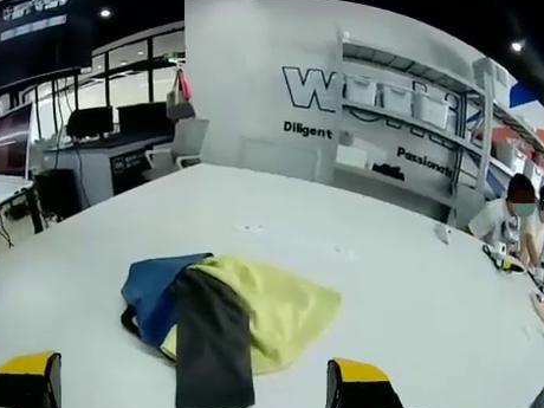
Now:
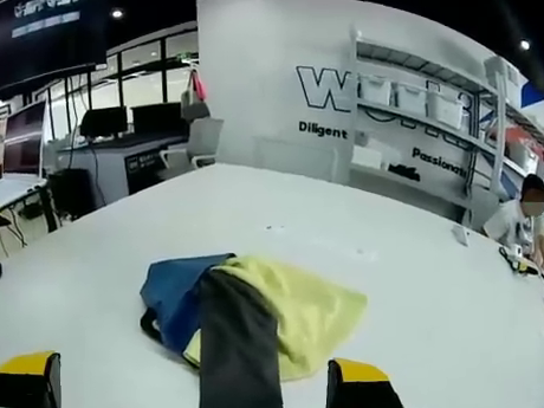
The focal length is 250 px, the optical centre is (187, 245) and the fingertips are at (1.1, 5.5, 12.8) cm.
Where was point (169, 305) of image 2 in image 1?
[148, 302]
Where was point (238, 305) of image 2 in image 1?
[211, 302]
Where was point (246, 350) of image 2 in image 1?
[219, 344]
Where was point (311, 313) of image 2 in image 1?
[285, 311]
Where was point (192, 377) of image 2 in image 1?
[169, 371]
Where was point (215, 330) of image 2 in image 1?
[191, 326]
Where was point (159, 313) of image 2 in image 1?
[138, 310]
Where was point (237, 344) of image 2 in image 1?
[210, 339]
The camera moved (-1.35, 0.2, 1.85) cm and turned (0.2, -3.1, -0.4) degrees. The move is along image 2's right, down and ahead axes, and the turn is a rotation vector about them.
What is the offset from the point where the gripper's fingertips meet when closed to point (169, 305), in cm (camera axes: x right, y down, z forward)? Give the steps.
Match in image 1: (148, 302)
Lens distortion: small
With the camera's turn undone = (148, 302) rotated by (-0.2, 3.1, 0.4) degrees = (161, 302)
Disparity in x = 161 − 169 = -8 px, too small to triangulate
Estimated depth ≈ 29.2 cm
Right of the camera = (x − centre x) × depth / focal length = (169 − 187) × 29.2 / 250 = -2.1 cm
Down from the camera = (y − centre y) × depth / focal length = (305 − 245) × 29.2 / 250 = 7.0 cm
Offset = (right, down, depth) − fingertips = (-2.1, 7.0, 29.2) − (1.1, 5.5, 12.8) = (-3.2, 1.5, 16.4) cm
Between the fingers? no
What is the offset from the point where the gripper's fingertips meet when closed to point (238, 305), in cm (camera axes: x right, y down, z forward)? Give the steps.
Match in image 1: (211, 302)
Lens distortion: small
With the camera's turn undone = (211, 302) rotated by (-0.2, 3.1, 0.4) degrees = (224, 304)
Disparity in x = 224 − 238 = -14 px
Pixels from centre = 224 − 187 = 37 px
Depth = (focal length × move right − pixels from centre × move ahead) / disparity = (250 × (-1.35) − 37 × 1.85) / (-14) = (-337.5 − 68.45) / (-14) = -405.95 / (-14) = 29.0 cm
Right of the camera ≈ 6.1 cm
Down from the camera ≈ 7.2 cm
Offset = (right, down, depth) − fingertips = (6.1, 7.2, 29.0) − (1.1, 5.5, 12.8) = (5.0, 1.7, 16.2) cm
Between the fingers? no
